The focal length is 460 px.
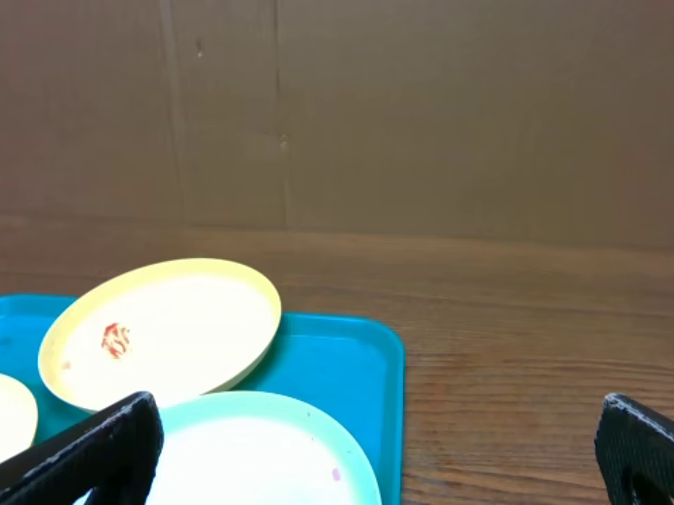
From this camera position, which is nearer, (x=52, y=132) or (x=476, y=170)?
(x=476, y=170)

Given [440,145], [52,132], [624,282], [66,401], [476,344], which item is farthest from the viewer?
[52,132]

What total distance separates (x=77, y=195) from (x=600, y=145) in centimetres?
71.5

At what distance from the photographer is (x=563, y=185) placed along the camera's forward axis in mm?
559

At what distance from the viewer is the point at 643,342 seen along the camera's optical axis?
395 millimetres

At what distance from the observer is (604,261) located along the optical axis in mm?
541

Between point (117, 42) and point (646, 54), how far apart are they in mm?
632

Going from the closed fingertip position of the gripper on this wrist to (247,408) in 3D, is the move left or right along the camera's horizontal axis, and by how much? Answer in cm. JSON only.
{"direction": "left", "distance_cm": 6.9}

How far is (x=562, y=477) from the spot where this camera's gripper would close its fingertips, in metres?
0.255

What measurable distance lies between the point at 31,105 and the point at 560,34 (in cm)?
68.1

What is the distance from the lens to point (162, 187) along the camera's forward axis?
2.164 ft

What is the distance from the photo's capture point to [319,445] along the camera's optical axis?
0.300 m

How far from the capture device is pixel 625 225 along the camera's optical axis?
56.4 cm

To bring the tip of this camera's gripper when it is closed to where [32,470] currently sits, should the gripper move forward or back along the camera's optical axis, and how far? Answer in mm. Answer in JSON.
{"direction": "back", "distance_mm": 28}

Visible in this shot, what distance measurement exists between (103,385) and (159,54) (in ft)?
1.371

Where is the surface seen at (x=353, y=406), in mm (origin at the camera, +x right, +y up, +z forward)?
(13, -115, 341)

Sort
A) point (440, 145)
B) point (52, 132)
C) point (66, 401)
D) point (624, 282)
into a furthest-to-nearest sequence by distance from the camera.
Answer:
point (52, 132) > point (440, 145) > point (624, 282) > point (66, 401)

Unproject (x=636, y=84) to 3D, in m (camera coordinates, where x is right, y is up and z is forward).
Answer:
(0.348, 0.195, 0.495)

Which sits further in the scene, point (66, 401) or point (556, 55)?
point (556, 55)

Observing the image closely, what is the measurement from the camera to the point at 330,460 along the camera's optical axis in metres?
0.291

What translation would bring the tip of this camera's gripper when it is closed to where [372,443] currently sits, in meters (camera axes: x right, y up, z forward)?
(0.017, -0.096, 0.214)

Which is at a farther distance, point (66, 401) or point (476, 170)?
point (476, 170)

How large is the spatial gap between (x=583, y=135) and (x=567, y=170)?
0.150 feet

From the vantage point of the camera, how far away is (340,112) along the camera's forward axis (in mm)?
575

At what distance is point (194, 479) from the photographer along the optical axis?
11.37 inches

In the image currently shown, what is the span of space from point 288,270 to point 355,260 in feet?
0.272

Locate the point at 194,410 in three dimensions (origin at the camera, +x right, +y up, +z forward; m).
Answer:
(-0.096, -0.108, 0.320)
